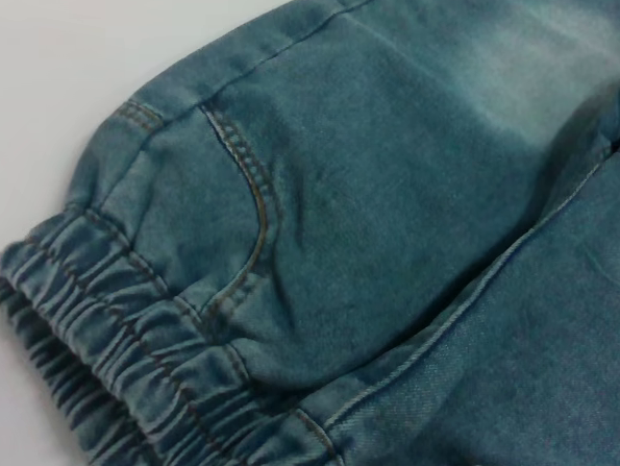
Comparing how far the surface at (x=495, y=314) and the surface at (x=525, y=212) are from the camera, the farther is the surface at (x=525, y=212).
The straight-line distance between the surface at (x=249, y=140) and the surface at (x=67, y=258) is 4.1 inches.
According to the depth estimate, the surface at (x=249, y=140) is 12.1 inches from the camera.
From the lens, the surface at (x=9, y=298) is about 9.6 inches away.
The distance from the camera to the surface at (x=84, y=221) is 10.2 inches.
